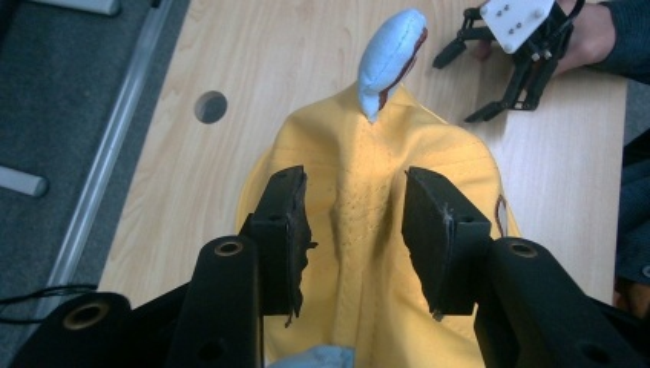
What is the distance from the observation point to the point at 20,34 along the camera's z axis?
138.4 cm

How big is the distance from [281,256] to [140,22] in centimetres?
156.9

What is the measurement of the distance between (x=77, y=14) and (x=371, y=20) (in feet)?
4.869

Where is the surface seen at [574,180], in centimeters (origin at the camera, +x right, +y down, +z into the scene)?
(28.9, -0.5, 38.3)

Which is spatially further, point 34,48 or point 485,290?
point 34,48

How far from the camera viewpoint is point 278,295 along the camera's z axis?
0.080m

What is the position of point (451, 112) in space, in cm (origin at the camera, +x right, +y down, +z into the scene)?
(16.0, -9.1, 42.0)

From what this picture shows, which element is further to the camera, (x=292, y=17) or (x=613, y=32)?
(x=292, y=17)

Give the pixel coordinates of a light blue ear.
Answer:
[390, 59]

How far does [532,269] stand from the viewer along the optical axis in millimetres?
64

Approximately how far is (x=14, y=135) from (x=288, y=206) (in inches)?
67.12

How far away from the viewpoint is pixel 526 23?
294 mm

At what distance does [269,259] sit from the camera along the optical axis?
0.077m

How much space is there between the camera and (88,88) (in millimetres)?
1277

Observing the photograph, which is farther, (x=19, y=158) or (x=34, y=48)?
(x=34, y=48)

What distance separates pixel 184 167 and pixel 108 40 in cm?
121.0

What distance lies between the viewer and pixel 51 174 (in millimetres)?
1220

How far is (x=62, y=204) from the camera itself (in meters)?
1.186
